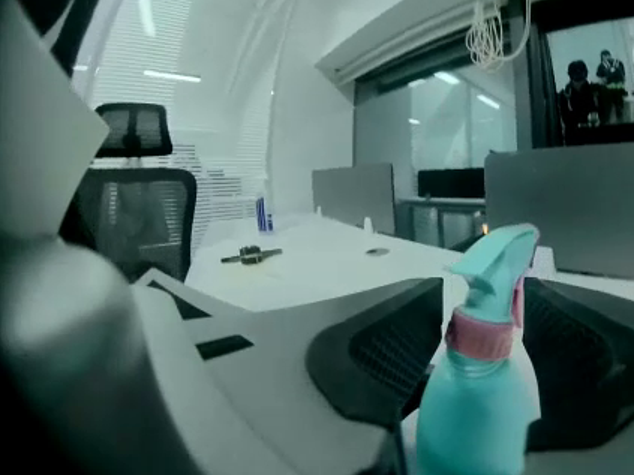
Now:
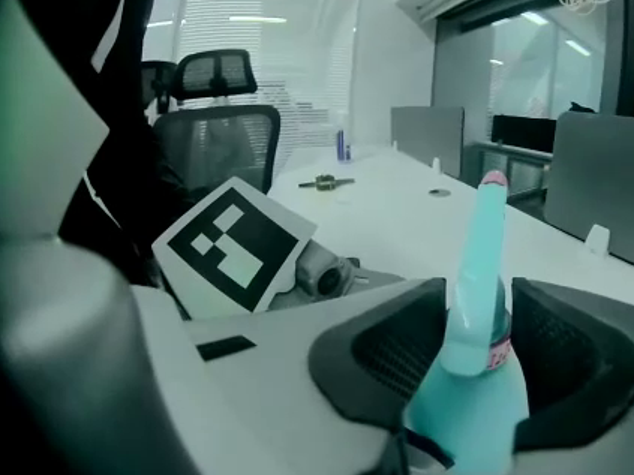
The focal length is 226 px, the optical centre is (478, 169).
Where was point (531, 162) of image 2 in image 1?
[462, 211]
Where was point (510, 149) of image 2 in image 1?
[439, 201]
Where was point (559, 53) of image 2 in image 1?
[472, 108]
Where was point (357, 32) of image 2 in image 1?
[275, 93]
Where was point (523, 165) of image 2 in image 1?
[454, 215]
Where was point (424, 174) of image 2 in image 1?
[356, 236]
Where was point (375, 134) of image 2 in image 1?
[295, 201]
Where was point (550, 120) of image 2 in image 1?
[476, 168]
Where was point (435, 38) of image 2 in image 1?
[354, 100]
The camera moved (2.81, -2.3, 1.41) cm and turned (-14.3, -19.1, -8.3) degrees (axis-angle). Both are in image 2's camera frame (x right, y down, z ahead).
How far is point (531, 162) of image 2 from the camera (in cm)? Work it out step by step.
In image 1: (462, 211)
Lens distortion: small
Without the rotation = (462, 211) rotated by (14.3, 19.1, 8.3) degrees = (537, 157)
Parallax in x = 537 - 531 = 6 px, too small to triangulate
Estimated depth: about 154.1 cm
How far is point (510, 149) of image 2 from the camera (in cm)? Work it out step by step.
In image 1: (439, 201)
Lens distortion: small
Without the rotation = (439, 201) rotated by (14.3, 19.1, 8.3) degrees = (515, 144)
Parallax in x = 515 - 510 = 5 px, too small to triangulate
Estimated depth: about 165.3 cm
